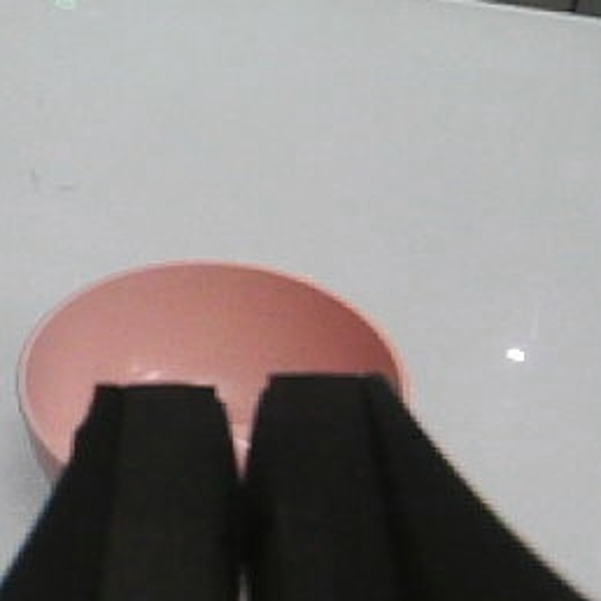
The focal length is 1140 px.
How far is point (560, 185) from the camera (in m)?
0.654
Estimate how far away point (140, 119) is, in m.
0.698
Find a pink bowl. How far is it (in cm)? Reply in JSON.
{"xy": [213, 324], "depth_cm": 46.2}
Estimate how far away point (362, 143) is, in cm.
68.7
